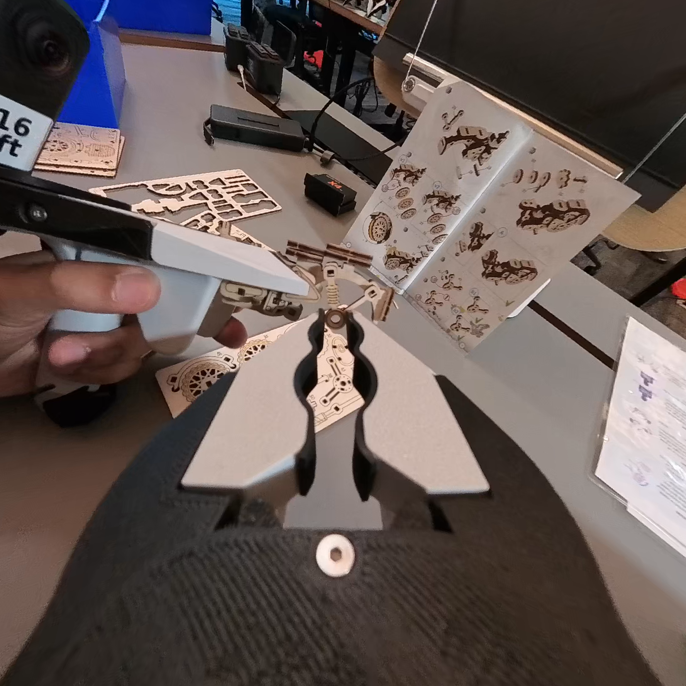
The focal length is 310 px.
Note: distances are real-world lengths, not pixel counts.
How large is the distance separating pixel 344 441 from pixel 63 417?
16.2cm

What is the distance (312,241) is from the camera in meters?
0.339

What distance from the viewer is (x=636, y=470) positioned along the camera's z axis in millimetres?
265

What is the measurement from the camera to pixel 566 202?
232 mm

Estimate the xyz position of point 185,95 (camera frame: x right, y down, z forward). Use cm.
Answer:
(-24.6, -38.4, 47.4)

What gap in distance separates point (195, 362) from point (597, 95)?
0.346 m

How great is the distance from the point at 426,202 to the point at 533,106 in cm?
10.2

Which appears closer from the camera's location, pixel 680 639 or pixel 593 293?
pixel 680 639

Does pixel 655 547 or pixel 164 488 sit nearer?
pixel 164 488

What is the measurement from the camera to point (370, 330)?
0.115 meters

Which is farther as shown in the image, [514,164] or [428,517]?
[514,164]

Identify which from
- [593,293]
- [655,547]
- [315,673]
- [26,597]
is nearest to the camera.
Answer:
[315,673]

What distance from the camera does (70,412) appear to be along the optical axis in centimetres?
16.6

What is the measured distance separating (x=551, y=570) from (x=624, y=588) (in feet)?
0.799

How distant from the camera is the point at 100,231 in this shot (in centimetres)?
11.4

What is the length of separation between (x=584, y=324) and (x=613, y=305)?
92 mm

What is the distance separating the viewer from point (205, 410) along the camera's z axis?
0.264 feet

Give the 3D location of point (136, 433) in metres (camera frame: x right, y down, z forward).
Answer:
(-0.123, 0.054, 0.184)

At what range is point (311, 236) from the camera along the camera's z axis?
1.132 feet

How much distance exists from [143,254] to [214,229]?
20.6 cm

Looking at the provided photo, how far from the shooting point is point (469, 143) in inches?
9.88

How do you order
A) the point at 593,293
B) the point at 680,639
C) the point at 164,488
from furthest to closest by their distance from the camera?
the point at 593,293
the point at 680,639
the point at 164,488

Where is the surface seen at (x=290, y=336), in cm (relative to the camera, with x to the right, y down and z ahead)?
(-1.9, -0.2, 11.0)
